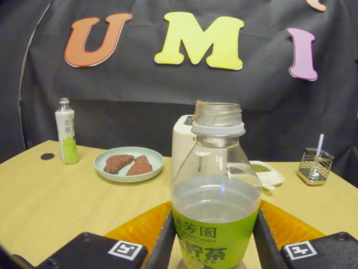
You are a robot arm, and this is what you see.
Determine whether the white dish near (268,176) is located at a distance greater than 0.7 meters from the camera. no
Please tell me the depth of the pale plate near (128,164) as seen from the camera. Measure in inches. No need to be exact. 20 inches
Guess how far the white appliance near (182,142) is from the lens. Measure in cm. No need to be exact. 35 centimeters
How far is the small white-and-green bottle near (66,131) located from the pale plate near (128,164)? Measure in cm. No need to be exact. 22 centimeters
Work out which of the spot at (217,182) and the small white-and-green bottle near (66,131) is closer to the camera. the spot at (217,182)
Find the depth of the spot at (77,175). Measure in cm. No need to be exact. 42 centimeters
